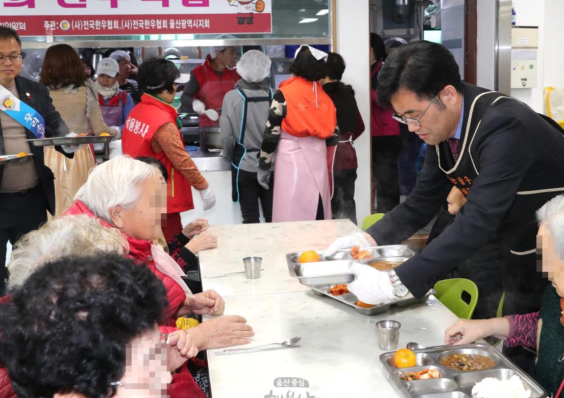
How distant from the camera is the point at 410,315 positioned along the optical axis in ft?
7.32

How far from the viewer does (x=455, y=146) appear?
2.37m

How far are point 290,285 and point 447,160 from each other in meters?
0.76

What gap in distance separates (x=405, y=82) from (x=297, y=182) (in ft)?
8.82

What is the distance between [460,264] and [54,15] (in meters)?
3.78

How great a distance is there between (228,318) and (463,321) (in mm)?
711

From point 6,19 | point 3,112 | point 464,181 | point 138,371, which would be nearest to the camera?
point 138,371

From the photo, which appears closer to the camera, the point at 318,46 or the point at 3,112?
the point at 3,112

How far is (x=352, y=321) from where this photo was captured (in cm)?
220

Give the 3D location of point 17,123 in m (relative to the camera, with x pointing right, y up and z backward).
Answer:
(-1.41, 0.40, -3.69)

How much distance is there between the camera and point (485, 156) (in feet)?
7.04

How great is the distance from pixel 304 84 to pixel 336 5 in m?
1.24

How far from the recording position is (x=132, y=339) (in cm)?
109

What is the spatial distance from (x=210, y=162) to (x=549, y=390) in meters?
3.95

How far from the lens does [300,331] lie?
6.96 ft

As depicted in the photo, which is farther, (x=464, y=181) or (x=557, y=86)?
(x=557, y=86)

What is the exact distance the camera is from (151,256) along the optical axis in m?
2.32

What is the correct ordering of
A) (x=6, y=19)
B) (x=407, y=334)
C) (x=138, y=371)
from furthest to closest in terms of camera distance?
(x=6, y=19) > (x=407, y=334) > (x=138, y=371)

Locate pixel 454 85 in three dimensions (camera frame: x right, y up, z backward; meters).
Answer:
(0.55, 0.36, -2.18)

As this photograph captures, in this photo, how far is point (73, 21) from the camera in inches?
205

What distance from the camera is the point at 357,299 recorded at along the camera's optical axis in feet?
7.69

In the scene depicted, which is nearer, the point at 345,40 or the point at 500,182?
the point at 500,182

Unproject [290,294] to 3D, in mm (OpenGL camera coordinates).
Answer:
(31, -353, -2525)
